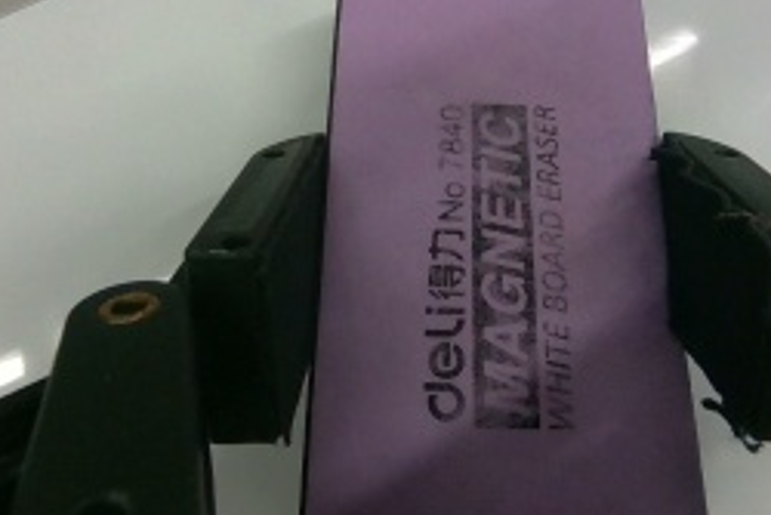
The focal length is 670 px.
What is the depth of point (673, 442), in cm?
7.6
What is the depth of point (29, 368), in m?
0.119
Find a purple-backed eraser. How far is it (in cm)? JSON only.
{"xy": [504, 399], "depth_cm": 7.7}
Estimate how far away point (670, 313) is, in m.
0.082
